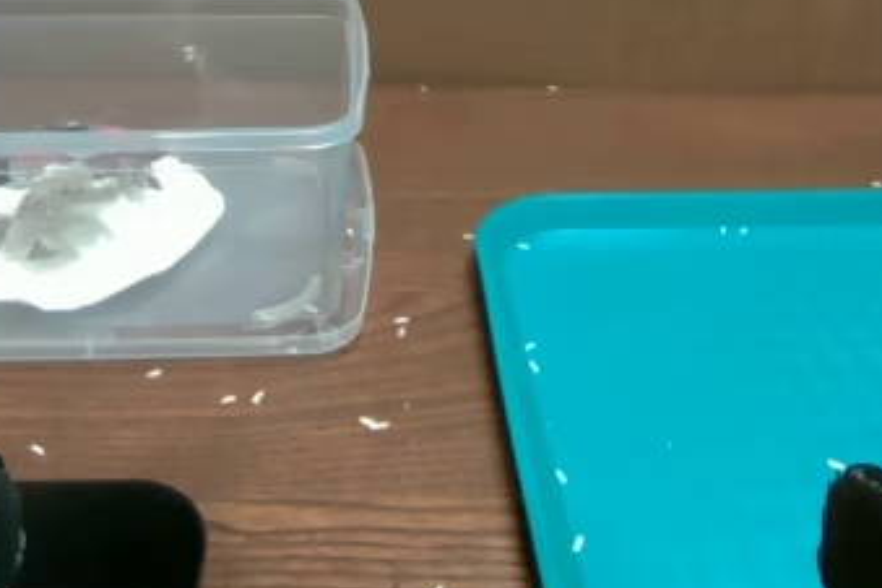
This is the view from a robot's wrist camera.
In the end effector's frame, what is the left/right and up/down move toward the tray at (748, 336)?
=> Right: 0.144 m and down: 0.147 m
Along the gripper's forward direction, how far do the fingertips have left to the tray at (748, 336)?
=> 0.240 m
